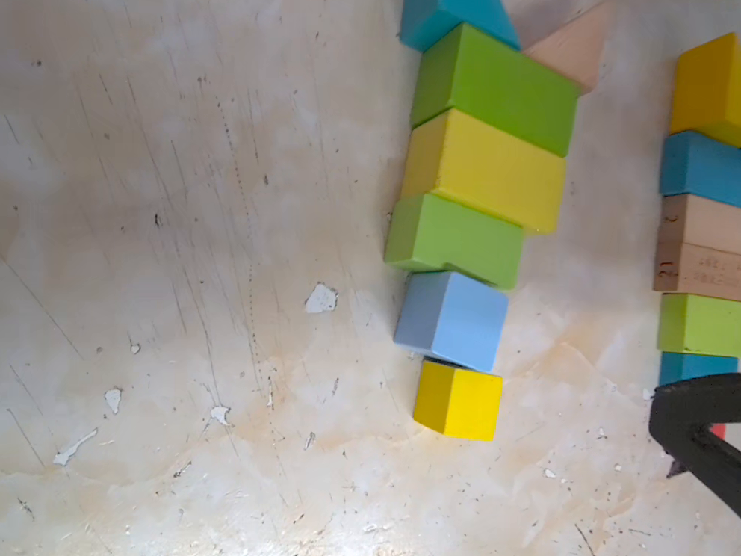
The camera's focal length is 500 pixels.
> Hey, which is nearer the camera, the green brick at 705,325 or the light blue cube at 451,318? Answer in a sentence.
Checking the green brick at 705,325 against the light blue cube at 451,318, the one with less depth is the light blue cube.
